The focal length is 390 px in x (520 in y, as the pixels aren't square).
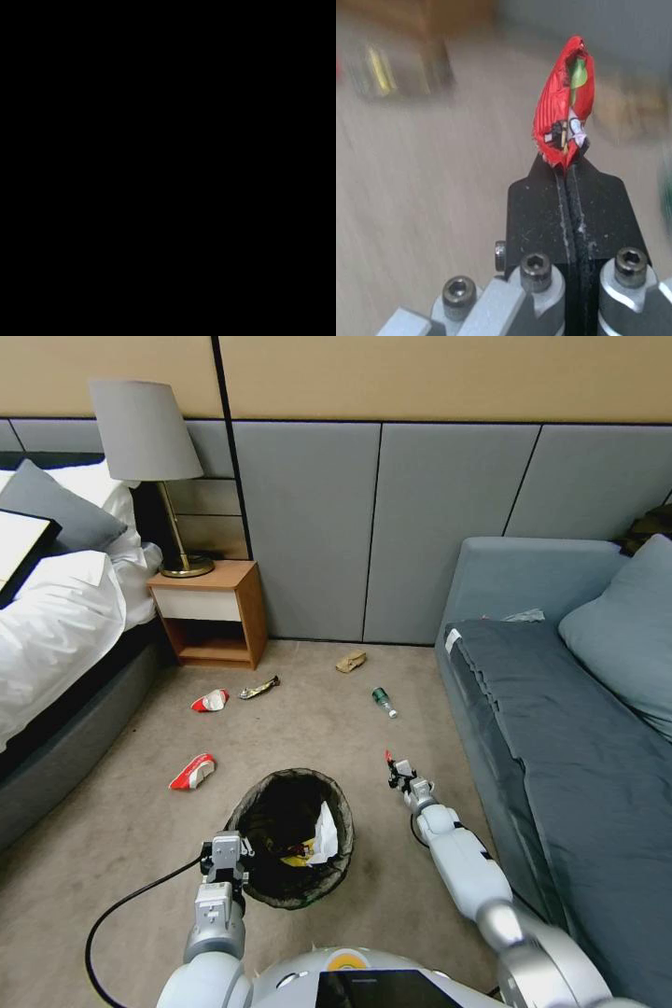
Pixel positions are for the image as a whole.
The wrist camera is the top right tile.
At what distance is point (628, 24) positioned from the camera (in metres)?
0.911

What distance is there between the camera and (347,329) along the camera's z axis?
39.2 centimetres

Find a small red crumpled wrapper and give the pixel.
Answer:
(565, 105)

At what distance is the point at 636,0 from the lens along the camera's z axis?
2.870 ft

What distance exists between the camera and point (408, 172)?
575 mm

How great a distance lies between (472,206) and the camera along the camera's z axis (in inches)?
21.77

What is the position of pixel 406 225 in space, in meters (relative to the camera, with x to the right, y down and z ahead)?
(-0.125, 0.056, 0.503)

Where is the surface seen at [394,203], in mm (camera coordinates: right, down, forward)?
(-145, 36, 526)

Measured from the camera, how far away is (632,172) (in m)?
0.689

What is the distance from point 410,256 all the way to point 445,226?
61 millimetres

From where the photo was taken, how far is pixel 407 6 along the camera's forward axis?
940 mm

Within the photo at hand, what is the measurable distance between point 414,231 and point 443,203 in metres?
0.059

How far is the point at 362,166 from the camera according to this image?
565 millimetres
